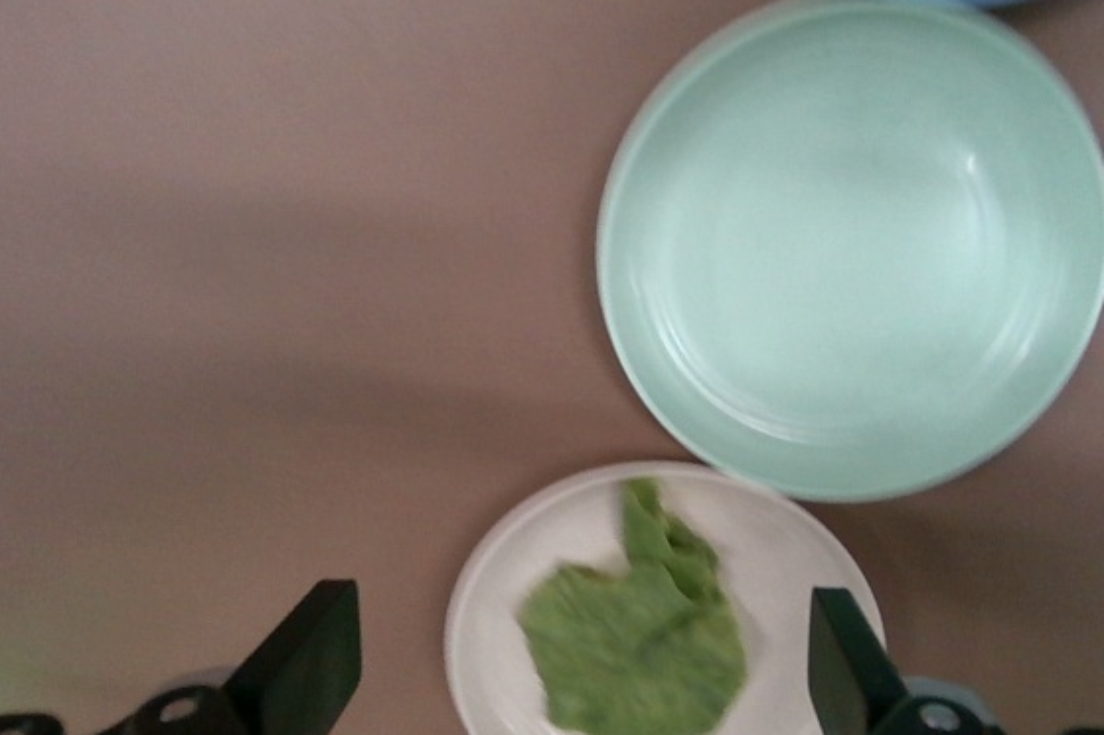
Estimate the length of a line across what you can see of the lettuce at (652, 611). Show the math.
True span ~ 9.7 cm
Opposite edges: (529, 649), (722, 591)
Span in pixels = sqrt((722 - 529)**2 + (649 - 591)**2) = 202 px
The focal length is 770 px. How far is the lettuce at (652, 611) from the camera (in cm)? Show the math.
Depth = focal length * true span / span in pixels = 770 * 9.7 / 202 = 37.0 cm
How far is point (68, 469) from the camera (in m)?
0.361
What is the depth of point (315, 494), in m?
0.358
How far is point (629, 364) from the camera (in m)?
0.309
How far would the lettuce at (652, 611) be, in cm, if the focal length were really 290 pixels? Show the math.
Depth = focal length * true span / span in pixels = 290 * 9.7 / 202 = 13.9 cm
